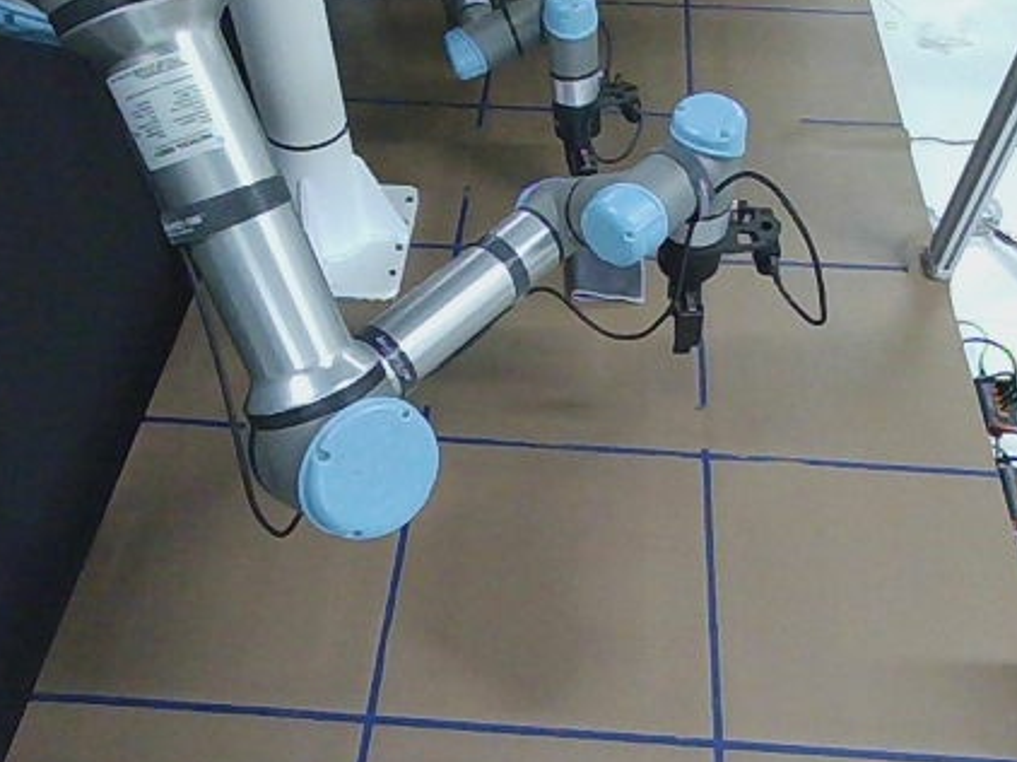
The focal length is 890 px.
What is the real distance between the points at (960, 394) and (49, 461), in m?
1.288
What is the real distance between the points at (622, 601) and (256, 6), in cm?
86.6
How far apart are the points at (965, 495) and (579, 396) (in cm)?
54.3
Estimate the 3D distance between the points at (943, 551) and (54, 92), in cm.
127.1
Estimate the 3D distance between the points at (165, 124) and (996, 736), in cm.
102.4
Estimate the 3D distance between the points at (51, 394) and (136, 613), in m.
0.337
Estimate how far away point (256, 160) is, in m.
0.625
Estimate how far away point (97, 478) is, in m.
1.329
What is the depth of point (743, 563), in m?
1.141
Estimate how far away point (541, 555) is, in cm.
114.8
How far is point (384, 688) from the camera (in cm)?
104.6
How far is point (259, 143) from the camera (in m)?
0.628
